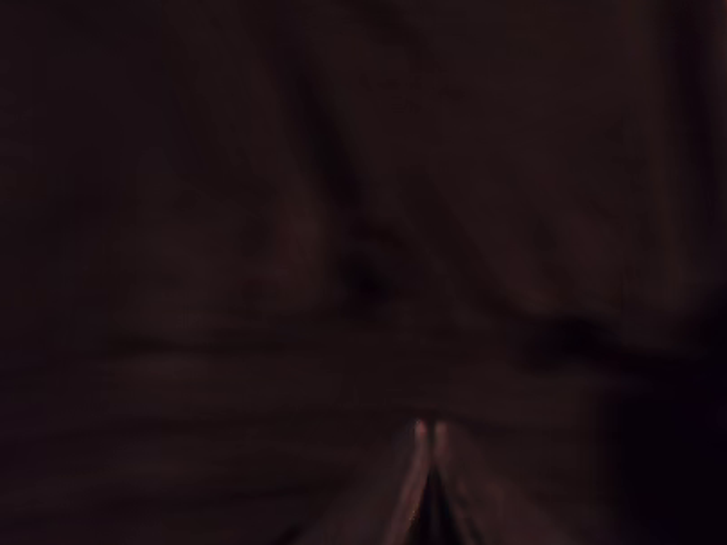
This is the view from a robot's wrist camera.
the shorts at (268, 189) vs the spot at (429, 17) nearer: the shorts at (268, 189)
depth reading for the spot at (245, 205): 22 cm
depth to the spot at (722, 94): 28 cm
3D dist the shorts at (268, 189) to the spot at (530, 468): 10 cm
dist the spot at (429, 17) to the spot at (245, 205): 9 cm
straight-line distance the spot at (722, 94) to the spot at (26, 391): 24 cm
the spot at (530, 468) range from camera: 21 cm
